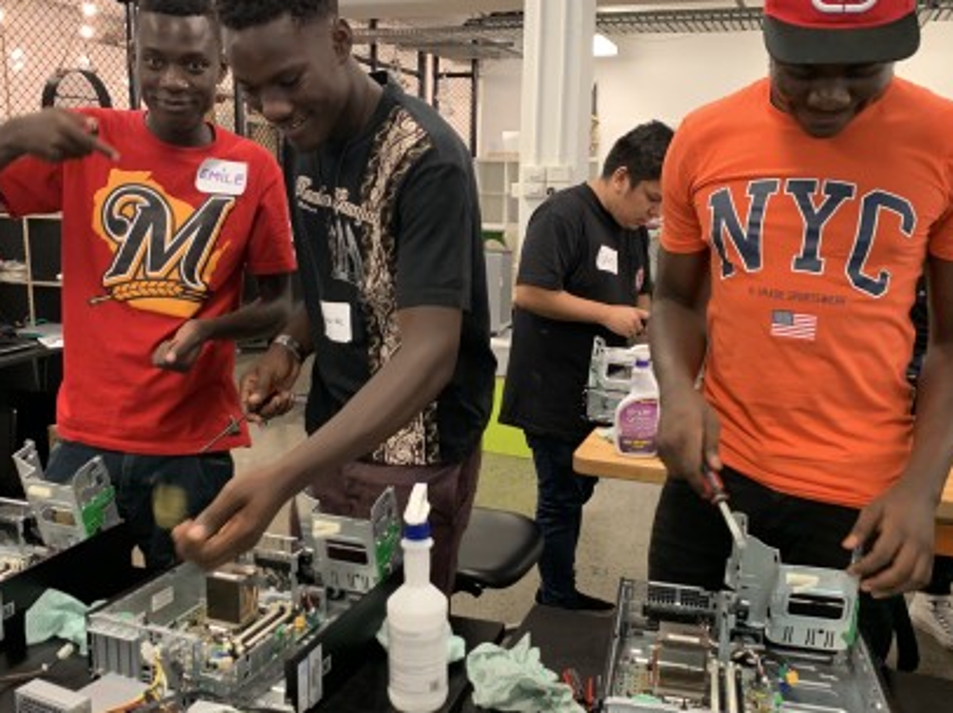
The spray bottle at pixel (416, 620) and the screwdriver at pixel (724, 505) sit about 0.47 metres from each other.
The z-distance from the camera to the green crumpled paper towel at pixel (524, 686) is 1.73 metres.
